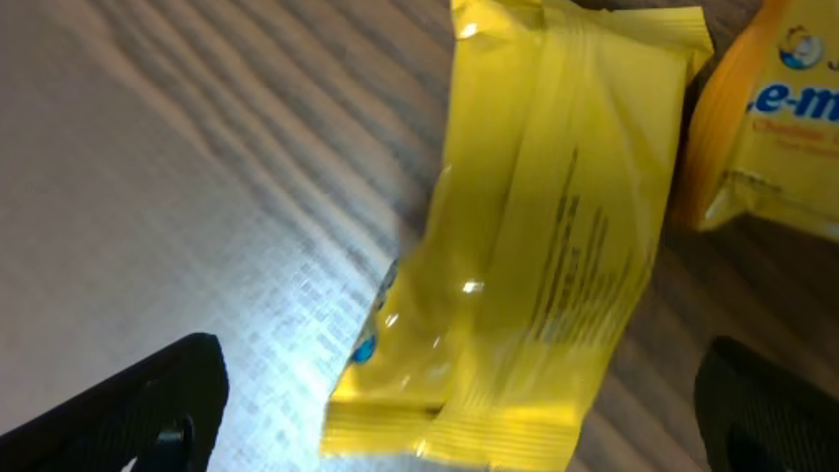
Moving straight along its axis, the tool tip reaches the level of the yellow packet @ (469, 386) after 1.4 cm.
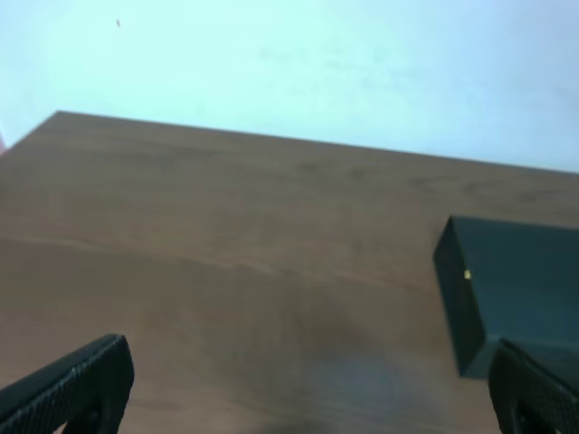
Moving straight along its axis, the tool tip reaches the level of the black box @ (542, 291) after 27.1 cm.
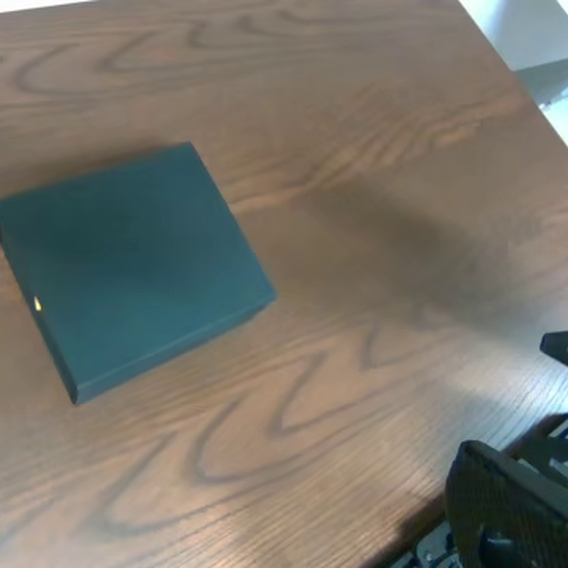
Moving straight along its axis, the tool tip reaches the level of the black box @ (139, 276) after 33.7 cm.
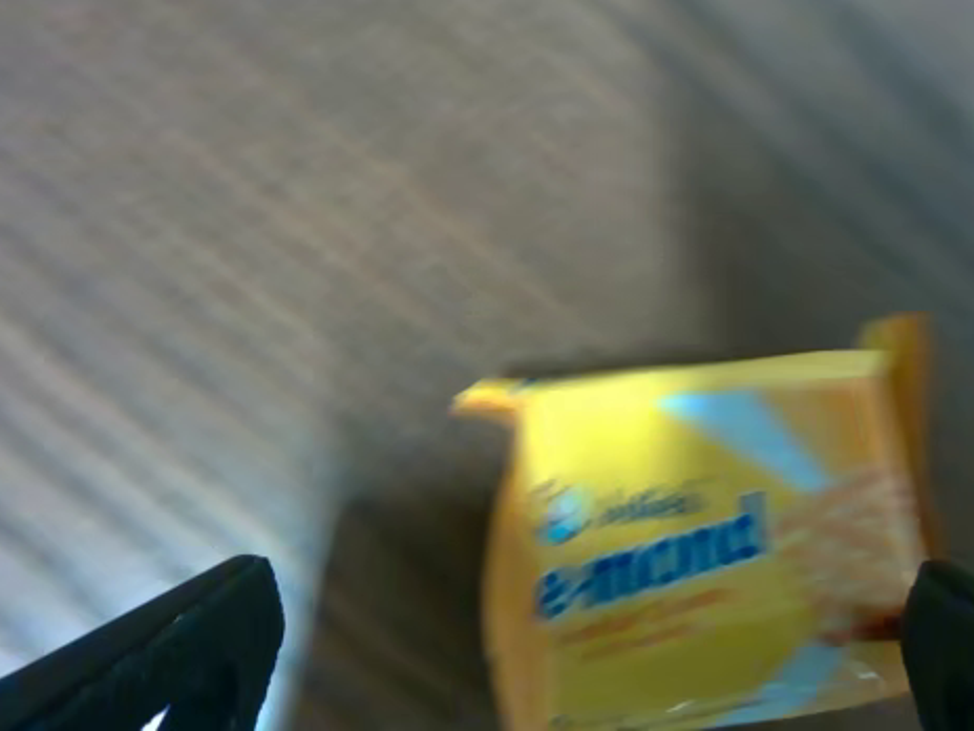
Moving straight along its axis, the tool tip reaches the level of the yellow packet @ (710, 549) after 0.8 cm.
